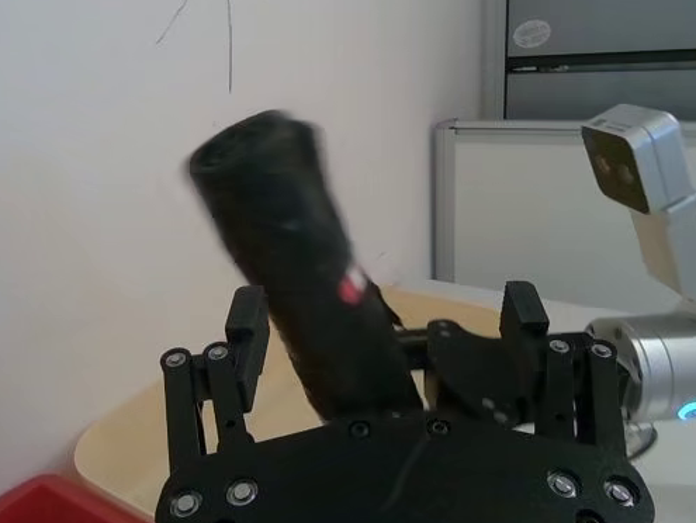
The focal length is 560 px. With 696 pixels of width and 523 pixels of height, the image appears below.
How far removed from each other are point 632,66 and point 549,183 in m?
0.451

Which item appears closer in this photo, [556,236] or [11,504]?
[11,504]

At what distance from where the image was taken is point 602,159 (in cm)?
25.7

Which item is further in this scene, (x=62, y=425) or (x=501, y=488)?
(x=62, y=425)

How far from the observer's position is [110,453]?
430mm

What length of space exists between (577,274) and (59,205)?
34.21 inches

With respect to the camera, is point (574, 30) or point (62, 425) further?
point (574, 30)

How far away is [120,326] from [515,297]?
0.352 meters

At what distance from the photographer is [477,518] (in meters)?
0.104

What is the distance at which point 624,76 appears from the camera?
3.892 ft

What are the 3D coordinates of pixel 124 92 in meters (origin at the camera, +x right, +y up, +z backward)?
(-0.156, 0.118, -0.386)

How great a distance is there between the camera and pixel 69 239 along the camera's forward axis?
1.249 feet

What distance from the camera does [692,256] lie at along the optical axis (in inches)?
9.96

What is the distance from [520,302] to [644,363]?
0.138 m

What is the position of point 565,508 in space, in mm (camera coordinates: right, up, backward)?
(42, -47, -105)

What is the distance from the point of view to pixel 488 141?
3.220 feet

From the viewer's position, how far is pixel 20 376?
1.216ft

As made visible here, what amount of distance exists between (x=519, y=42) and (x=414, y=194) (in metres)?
0.592

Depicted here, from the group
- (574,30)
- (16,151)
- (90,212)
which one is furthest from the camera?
(574,30)

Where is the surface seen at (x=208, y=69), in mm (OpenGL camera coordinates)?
(-113, 156, -447)

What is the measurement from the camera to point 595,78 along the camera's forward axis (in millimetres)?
1212

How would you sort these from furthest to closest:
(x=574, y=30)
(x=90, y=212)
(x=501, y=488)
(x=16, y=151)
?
(x=574, y=30)
(x=90, y=212)
(x=16, y=151)
(x=501, y=488)

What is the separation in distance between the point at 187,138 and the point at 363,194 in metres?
0.335
